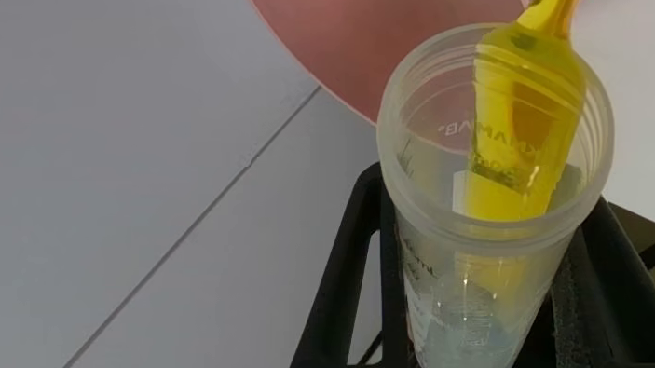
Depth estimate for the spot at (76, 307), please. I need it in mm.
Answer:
About 364 mm
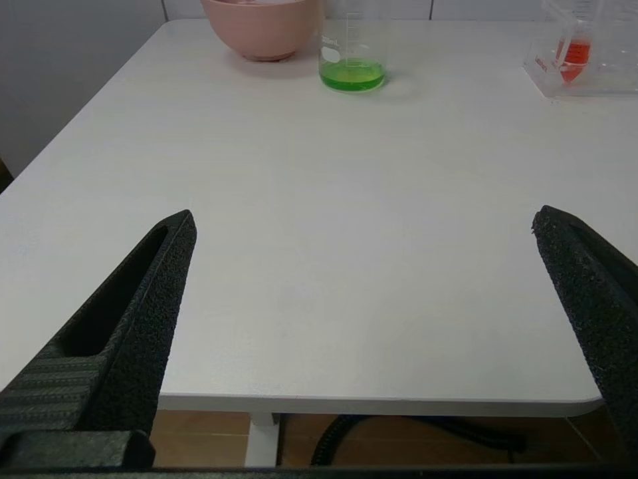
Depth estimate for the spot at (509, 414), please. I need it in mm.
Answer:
About 224 mm
